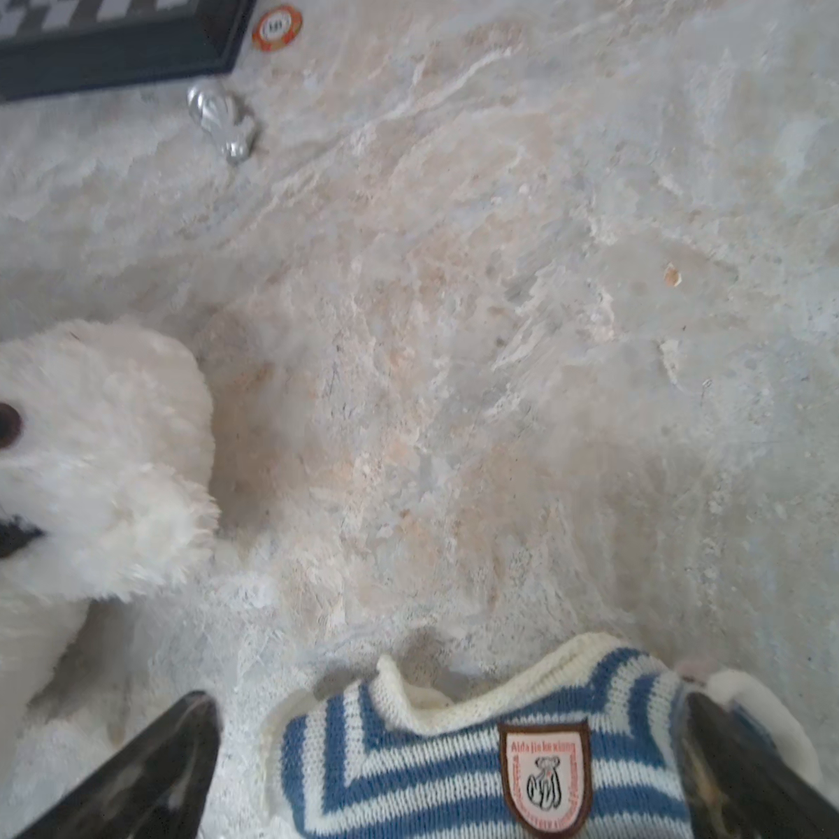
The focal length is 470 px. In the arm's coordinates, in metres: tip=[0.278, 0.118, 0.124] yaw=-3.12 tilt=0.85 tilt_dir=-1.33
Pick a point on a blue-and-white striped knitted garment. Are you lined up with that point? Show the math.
Blue-and-white striped knitted garment: pixel (369, 779)
Spot straight below the gripper: (494, 677)
Offset right in the image: about -0.045 m
Offset up in the image: about -0.030 m
Image right, in the arm's axes = (cos(yaw), sin(yaw)) = (cos(-3.12), sin(-3.12)) = (-1.000, -0.022)
Image up, in the arm's axes = (-sin(yaw), cos(yaw)) = (0.022, -1.000)
Move = offset right * image right + offset up * image up = -0.045 * (-1.000, -0.022) + (-0.030) * (0.022, -1.000) = (0.044, 0.031) m
Goal = tip + move = (0.278, 0.118) + (0.044, 0.031) = (0.322, 0.149) m
Length of the move = sqrt(0.044^2 + 0.031^2) = 0.054 m
Lined up (within 0.02 m)? 0.054 >= 0.02, so no
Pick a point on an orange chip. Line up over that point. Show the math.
Orange chip: pixel (275, 33)
Spot straight below the gripper: (494, 677)
Offset right in the image: about -0.139 m
Offset up in the image: about 0.409 m
Image right, in the arm's axes = (cos(yaw), sin(yaw)) = (cos(-3.12), sin(-3.12)) = (-1.000, -0.022)
Image up, in the arm's axes = (-sin(yaw), cos(yaw)) = (0.022, -1.000)
Move = offset right * image right + offset up * image up = -0.139 * (-1.000, -0.022) + 0.409 * (0.022, -1.000) = (0.148, -0.406) m
Goal = tip + move = (0.278, 0.118) + (0.148, -0.406) = (0.426, -0.288) m
Length of the move = sqrt(0.148^2 + (-0.406)^2) = 0.432 m
Lined up to begin with (within 0.02 m)? 0.432 >= 0.02, so no
